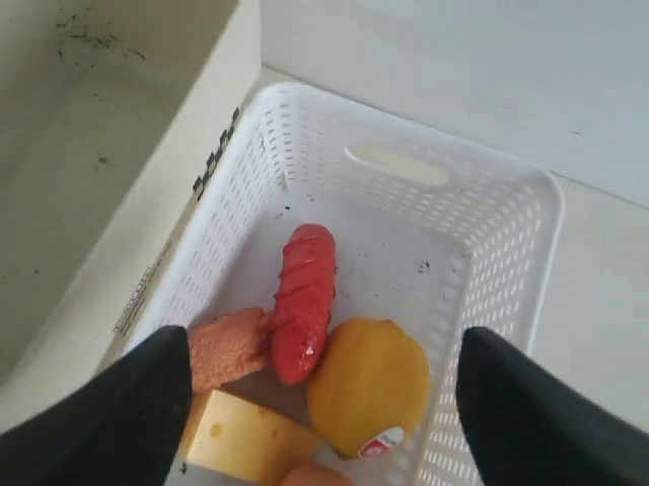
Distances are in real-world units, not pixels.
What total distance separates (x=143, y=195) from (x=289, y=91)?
98 mm

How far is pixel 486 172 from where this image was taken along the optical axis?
234 millimetres

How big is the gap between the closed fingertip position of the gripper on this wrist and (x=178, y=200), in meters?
0.106

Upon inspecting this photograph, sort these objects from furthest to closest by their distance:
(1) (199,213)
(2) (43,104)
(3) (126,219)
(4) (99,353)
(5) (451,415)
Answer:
(2) (43,104), (5) (451,415), (1) (199,213), (4) (99,353), (3) (126,219)

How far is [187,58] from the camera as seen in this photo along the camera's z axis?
31.4 centimetres

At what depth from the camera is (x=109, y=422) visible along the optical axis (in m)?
0.078

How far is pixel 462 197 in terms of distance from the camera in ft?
0.849

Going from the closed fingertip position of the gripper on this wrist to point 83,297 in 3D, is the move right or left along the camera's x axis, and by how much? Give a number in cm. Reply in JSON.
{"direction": "left", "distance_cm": 7.0}

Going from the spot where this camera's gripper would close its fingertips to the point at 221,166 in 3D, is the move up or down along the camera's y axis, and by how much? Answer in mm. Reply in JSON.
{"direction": "up", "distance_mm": 57}

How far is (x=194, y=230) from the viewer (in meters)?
0.209

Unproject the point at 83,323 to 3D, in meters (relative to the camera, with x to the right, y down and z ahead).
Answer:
(-0.075, 0.031, 0.157)

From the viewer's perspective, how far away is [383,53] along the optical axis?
28.4 centimetres

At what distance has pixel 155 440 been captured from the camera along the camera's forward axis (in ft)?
0.321

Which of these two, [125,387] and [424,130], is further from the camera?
[424,130]

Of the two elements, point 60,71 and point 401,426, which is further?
point 60,71

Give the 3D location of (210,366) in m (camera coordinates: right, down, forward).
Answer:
(-0.052, 0.067, 0.233)

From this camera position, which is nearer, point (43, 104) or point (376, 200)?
point (376, 200)

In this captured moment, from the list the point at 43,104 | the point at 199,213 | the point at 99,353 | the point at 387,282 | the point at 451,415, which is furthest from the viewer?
the point at 43,104

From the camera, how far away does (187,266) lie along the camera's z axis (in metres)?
0.212

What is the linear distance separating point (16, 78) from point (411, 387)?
0.294 m

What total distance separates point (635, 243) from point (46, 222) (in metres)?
0.353

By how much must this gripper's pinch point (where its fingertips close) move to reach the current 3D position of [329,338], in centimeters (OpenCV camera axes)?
(0.4, 2.5, 12.4)

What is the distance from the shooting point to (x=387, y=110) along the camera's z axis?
0.330 meters

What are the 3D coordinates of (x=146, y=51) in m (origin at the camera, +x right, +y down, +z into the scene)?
(-0.114, -0.111, 0.326)

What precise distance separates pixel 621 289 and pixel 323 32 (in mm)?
230

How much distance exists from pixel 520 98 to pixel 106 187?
244 millimetres

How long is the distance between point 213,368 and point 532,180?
169 mm
